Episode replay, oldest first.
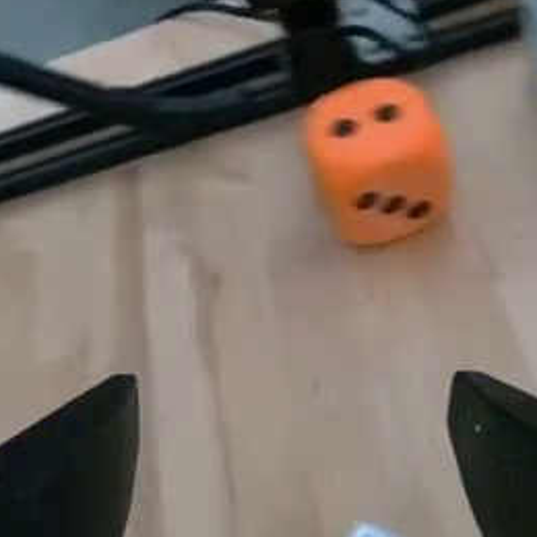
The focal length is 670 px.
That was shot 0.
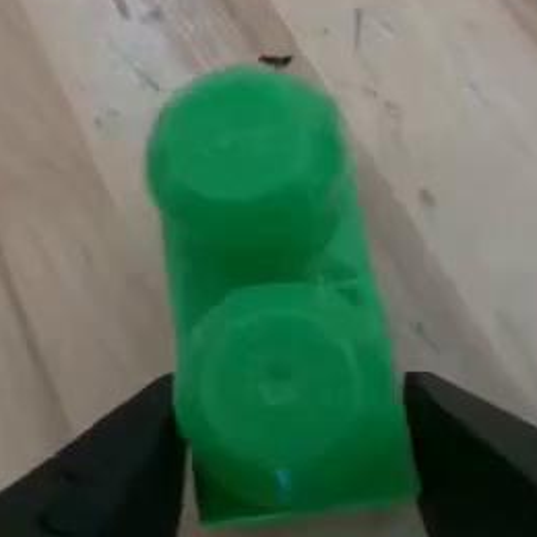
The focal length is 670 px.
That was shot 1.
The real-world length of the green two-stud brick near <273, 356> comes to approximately 5.9 centimeters.
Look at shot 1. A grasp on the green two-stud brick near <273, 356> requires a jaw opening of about 2.9 centimeters.
